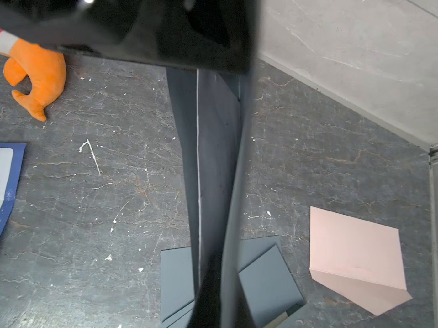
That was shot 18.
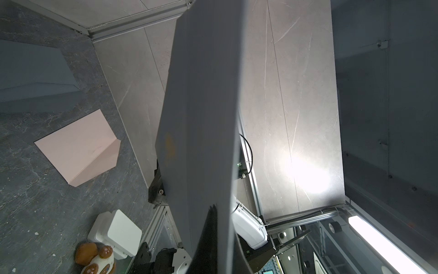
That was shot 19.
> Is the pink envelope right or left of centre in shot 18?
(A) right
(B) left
A
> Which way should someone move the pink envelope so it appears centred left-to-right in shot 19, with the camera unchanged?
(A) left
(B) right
B
